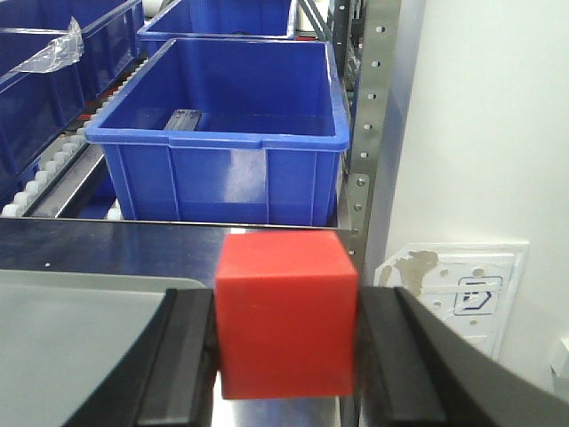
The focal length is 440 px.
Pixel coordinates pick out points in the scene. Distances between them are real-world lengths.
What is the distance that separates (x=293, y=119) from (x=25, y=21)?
2.879ft

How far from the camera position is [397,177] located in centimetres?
82.6

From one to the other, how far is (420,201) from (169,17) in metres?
0.758

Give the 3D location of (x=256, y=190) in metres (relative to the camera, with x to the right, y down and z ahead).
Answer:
(-0.039, -0.010, 0.618)

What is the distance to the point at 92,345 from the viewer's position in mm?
411

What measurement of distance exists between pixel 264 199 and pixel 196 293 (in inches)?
20.27

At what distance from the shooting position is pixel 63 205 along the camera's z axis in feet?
2.216

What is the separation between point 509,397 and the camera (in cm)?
6.7

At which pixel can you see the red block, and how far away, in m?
(287,321), 0.106 m

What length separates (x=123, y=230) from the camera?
60.4 cm

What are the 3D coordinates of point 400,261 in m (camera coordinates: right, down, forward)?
(0.232, 0.127, 0.881)

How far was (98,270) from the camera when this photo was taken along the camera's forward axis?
52.0cm

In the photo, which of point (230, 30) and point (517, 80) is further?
point (230, 30)

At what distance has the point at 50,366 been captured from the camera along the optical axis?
15.32 inches

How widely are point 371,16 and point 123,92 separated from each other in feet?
1.266

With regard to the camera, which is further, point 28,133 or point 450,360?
point 28,133

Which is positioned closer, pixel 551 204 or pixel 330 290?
pixel 330 290

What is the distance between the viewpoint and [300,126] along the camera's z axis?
0.950 meters
